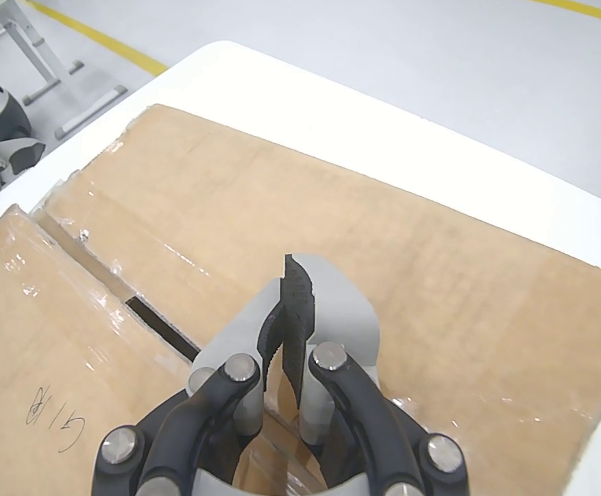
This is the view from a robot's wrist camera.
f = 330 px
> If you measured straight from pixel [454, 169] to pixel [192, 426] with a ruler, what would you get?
about 38.0cm
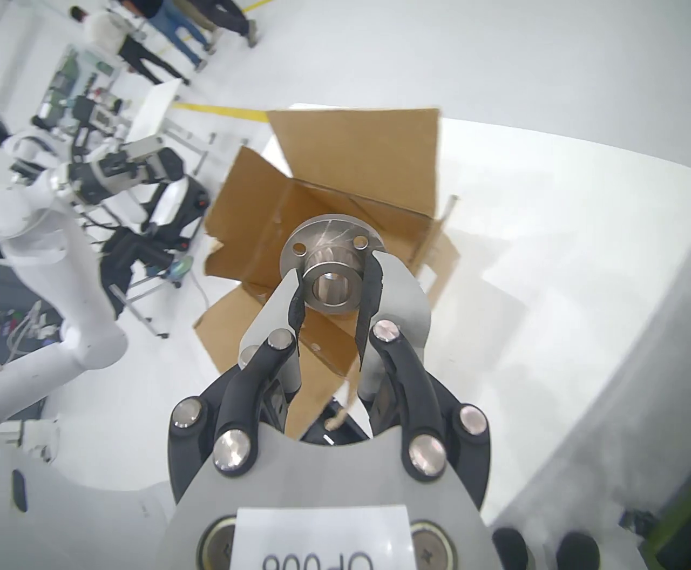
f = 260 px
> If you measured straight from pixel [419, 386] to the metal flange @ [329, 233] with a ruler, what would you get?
about 8.6cm
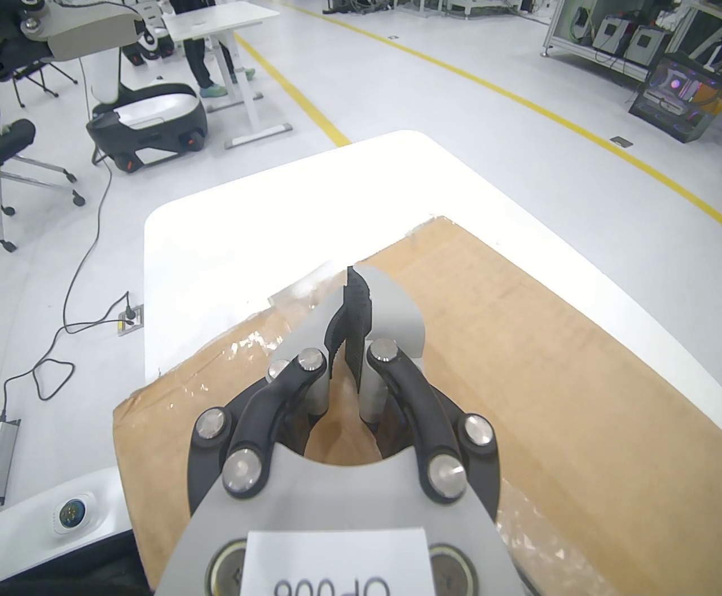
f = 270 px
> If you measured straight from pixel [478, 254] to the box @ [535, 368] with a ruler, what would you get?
about 7.7cm
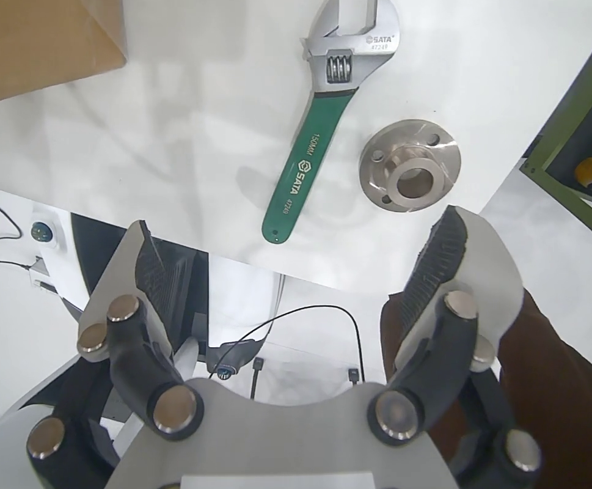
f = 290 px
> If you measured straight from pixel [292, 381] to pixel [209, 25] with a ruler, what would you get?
about 159.1cm
